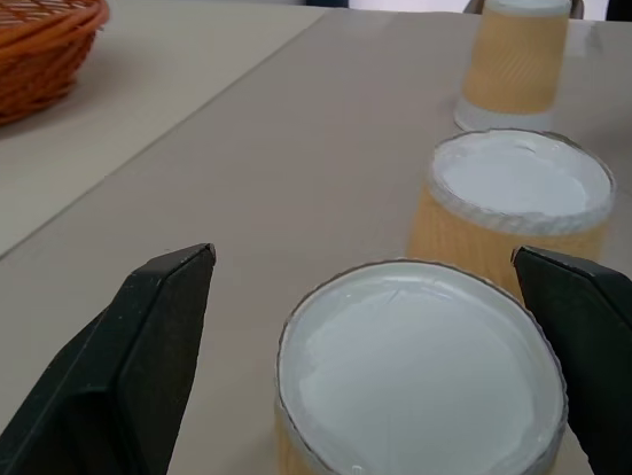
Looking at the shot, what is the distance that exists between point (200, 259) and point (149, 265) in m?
0.013

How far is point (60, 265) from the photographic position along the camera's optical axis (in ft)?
0.760

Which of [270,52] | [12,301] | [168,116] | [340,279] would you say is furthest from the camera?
[270,52]

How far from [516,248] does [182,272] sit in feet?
0.279

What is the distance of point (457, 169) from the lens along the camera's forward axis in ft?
0.446

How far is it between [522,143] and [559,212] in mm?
37

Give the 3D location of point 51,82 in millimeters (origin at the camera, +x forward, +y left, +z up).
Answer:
(365, 213, 126)

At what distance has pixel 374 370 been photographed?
0.258 feet

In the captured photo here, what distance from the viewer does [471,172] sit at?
134mm

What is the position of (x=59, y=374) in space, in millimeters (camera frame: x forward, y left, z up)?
(62, 35, -19)

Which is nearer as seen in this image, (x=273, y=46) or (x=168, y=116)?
(x=168, y=116)

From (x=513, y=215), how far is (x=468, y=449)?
69 mm

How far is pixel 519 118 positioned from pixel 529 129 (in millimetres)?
12

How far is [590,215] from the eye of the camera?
0.118 m

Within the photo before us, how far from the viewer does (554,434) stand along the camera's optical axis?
0.068 meters

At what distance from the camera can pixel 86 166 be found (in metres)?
0.307

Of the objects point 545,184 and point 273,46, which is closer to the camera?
point 545,184

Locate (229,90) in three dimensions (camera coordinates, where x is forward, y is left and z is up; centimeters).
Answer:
(40.4, 7.6, 13.1)

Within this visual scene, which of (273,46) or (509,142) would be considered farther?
(273,46)

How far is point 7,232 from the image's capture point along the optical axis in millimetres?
256

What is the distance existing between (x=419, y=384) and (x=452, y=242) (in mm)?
64

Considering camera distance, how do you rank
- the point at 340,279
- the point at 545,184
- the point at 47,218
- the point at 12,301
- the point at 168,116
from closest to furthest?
1. the point at 340,279
2. the point at 545,184
3. the point at 12,301
4. the point at 47,218
5. the point at 168,116

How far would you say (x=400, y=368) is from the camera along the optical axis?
7.9 cm
